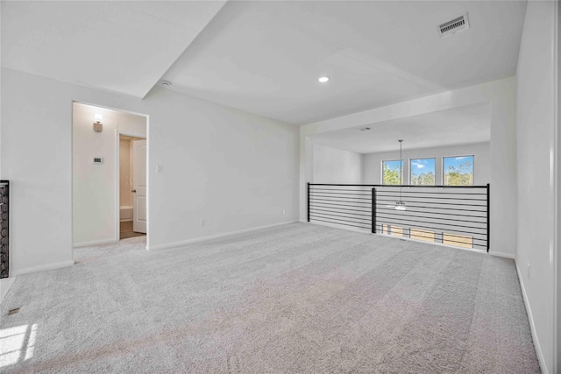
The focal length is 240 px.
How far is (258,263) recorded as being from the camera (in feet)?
10.1

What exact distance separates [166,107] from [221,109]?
40.1 inches

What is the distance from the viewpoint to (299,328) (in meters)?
1.71

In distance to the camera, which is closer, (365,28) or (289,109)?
(365,28)

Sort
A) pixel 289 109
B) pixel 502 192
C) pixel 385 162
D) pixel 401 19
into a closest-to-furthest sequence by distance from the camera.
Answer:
pixel 401 19 → pixel 502 192 → pixel 289 109 → pixel 385 162

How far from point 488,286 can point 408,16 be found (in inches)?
105

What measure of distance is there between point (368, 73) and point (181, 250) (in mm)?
3696

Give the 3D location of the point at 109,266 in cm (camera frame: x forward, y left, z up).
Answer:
(296, 210, -98)

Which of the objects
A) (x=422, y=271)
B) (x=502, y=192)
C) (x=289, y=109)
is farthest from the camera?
(x=289, y=109)

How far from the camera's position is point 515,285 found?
7.88ft

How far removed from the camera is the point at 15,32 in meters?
2.01

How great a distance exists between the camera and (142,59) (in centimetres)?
248

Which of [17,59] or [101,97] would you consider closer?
[17,59]

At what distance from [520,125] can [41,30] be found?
15.5 feet

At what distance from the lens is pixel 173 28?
2018 millimetres

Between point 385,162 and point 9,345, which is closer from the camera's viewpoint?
point 9,345

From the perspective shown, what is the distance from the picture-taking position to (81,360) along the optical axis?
4.61 ft

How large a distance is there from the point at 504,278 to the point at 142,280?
3.86m

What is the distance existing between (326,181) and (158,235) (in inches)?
251

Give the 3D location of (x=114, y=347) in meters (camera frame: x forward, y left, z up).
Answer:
(1.52, 1.05, -1.01)

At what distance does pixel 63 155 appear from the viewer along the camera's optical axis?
9.75 ft

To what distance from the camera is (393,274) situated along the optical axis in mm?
2684

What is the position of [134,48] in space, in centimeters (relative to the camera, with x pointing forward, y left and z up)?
(229, 139, 131)
